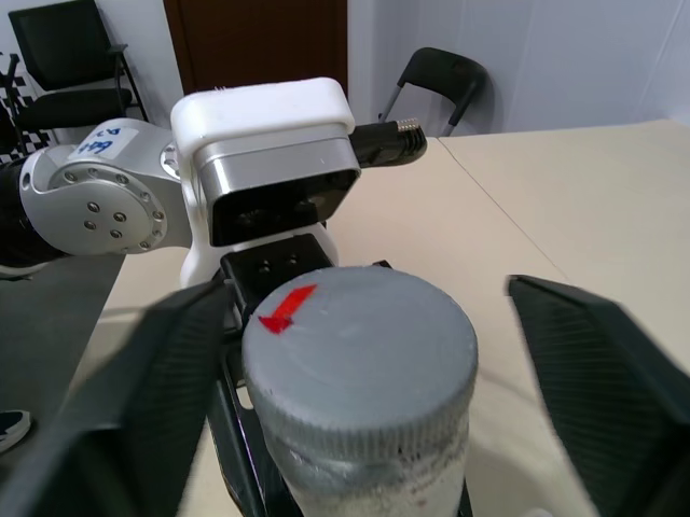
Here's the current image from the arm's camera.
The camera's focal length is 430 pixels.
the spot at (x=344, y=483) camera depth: 2.8 inches
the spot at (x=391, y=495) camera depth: 2.9 inches
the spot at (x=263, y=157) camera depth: 4.1 inches
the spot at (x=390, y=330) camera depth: 3.1 inches
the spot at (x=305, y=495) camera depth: 3.2 inches
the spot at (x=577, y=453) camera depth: 3.0 inches
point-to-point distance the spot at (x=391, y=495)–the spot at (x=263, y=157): 3.1 inches
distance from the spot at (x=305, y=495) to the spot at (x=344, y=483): 0.5 inches
